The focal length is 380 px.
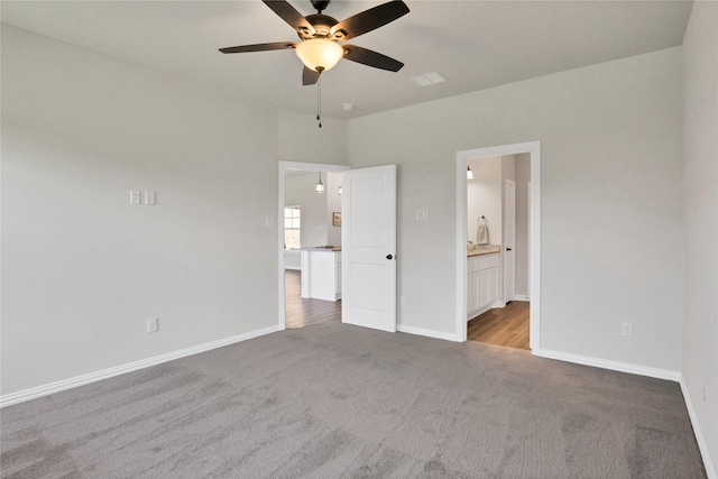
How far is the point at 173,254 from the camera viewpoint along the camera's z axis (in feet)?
11.5

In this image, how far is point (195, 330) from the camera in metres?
3.71

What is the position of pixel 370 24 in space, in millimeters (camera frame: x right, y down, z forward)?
(63, -1154, 2020)

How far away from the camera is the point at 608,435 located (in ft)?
7.18

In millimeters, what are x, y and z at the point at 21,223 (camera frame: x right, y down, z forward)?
(-2383, -111, 2664)

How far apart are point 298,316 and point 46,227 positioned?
10.1ft

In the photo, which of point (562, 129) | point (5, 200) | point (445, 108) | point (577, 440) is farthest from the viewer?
point (445, 108)

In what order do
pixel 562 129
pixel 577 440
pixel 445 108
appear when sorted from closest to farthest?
pixel 577 440 < pixel 562 129 < pixel 445 108

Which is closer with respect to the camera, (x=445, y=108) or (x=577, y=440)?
(x=577, y=440)

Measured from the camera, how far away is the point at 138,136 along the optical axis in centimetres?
328

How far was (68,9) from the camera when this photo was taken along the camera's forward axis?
2418 mm

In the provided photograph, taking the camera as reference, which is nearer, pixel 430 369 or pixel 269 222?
pixel 430 369

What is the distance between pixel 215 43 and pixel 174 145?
1.12 meters

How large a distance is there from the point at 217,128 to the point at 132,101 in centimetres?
78

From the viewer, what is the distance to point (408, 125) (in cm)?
437

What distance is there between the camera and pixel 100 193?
9.97 feet

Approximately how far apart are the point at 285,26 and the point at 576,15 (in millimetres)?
1930

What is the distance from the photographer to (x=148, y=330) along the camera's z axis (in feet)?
11.0

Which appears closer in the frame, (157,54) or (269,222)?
(157,54)

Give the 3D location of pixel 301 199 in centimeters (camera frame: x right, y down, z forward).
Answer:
(-161, -112, 1049)

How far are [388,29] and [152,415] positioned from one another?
3.06 metres

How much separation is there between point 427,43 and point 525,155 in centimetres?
434

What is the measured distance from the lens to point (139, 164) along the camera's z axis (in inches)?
129
